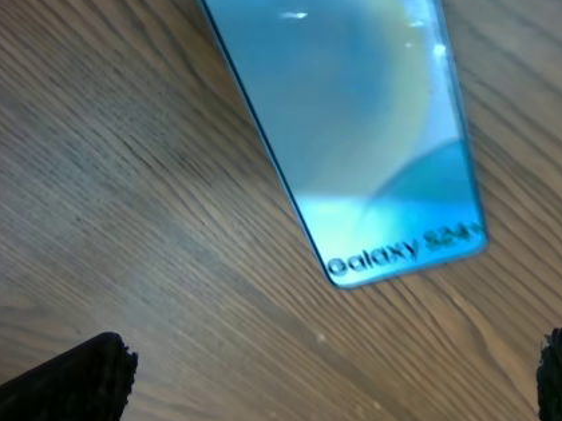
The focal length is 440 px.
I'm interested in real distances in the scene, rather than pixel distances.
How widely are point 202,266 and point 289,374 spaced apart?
0.084m

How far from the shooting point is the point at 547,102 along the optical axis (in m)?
0.158

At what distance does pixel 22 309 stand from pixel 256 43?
0.606ft

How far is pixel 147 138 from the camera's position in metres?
0.185

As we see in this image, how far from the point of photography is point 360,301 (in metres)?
0.215

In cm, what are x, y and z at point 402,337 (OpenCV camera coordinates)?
(6.4, 6.7, 22.5)

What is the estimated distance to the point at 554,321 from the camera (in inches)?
8.25

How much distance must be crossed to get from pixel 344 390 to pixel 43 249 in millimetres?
173

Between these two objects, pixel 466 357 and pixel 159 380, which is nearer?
pixel 466 357

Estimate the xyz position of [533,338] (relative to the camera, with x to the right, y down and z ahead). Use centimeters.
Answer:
(13.5, 6.9, 21.6)

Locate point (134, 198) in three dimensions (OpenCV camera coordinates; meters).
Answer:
(-0.063, -0.005, 0.200)

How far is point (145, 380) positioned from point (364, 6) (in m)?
0.226

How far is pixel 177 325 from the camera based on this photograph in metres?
0.235

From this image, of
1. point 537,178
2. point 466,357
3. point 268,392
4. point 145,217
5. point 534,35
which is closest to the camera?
point 534,35

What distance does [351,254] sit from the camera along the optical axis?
0.192m

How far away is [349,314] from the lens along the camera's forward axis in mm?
220

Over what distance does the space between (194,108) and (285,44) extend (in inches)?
1.83

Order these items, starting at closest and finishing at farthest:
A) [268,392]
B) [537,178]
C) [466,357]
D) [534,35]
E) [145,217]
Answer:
[534,35] < [537,178] < [145,217] < [466,357] < [268,392]

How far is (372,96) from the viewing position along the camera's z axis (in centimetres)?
15.7

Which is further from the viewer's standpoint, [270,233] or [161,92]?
[270,233]

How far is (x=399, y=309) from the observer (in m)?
0.216

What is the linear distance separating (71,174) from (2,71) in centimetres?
4.5

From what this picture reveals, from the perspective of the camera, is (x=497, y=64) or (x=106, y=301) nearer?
(x=497, y=64)
